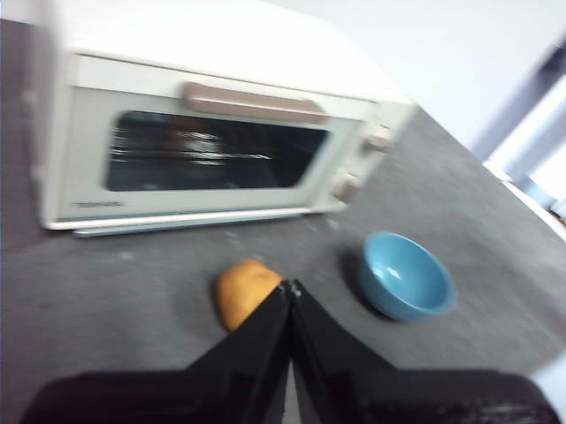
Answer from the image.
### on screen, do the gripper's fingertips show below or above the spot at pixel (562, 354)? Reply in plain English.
In the photo, the gripper's fingertips are above the spot at pixel (562, 354).

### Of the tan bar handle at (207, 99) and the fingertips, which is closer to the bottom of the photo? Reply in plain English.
The fingertips are closer to the bottom edge than the tan bar handle at (207, 99).

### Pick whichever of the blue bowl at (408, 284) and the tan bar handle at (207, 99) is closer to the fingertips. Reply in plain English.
The tan bar handle is closer.

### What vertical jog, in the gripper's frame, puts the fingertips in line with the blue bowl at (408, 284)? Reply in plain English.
Move 205 mm down.

